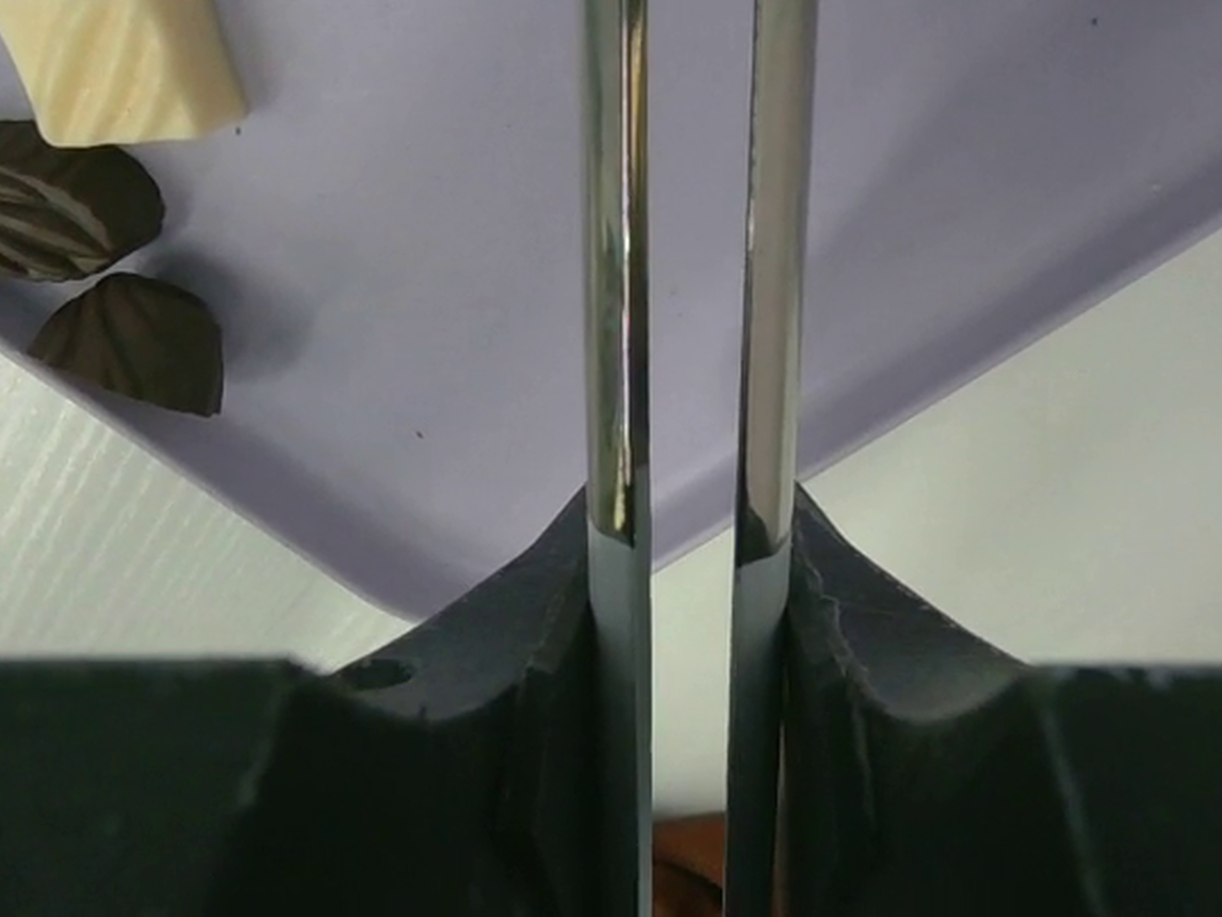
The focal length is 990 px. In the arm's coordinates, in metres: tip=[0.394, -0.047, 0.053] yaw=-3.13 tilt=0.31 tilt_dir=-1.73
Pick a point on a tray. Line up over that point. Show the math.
Tray: pixel (1104, 60)
Going straight down, the gripper lands at: (679, 339)
Offset right in the image ~ 0.069 m
Offset up in the image ~ 0.051 m
Image right, in the arm's axes = (cos(yaw), sin(yaw)) = (cos(-3.13), sin(-3.13)) = (-1.000, -0.012)
Image up, in the arm's axes = (-sin(yaw), cos(yaw)) = (0.012, -1.000)
Move = offset right * image right + offset up * image up = 0.069 * (-1.000, -0.012) + 0.051 * (0.012, -1.000) = (-0.068, -0.052) m
New position = tip + move = (0.394, -0.047) + (-0.068, -0.052) = (0.326, -0.099) m
Length of the move = sqrt((-0.068)**2 + (-0.052)**2) = 0.086 m
Lined up before the move (within 0.02 m)? 0.086 >= 0.02, so no
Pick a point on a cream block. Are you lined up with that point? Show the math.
Cream block: pixel (103, 10)
Going straight down, the gripper lands at: (679, 339)
Offset right in the image ~ -0.078 m
Offset up in the image ~ 0.064 m
Image right, in the arm's axes = (cos(yaw), sin(yaw)) = (cos(-3.13), sin(-3.13)) = (-1.000, -0.012)
Image up, in the arm's axes = (-sin(yaw), cos(yaw)) = (0.012, -1.000)
Move = offset right * image right + offset up * image up = -0.078 * (-1.000, -0.012) + 0.064 * (0.012, -1.000) = (0.079, -0.063) m
New position = tip + move = (0.394, -0.047) + (0.079, -0.063) = (0.473, -0.110) m
Length of the move = sqrt(0.079**2 + (-0.063)**2) = 0.101 m
Lined up (within 0.02 m)? 0.101 >= 0.02, so no
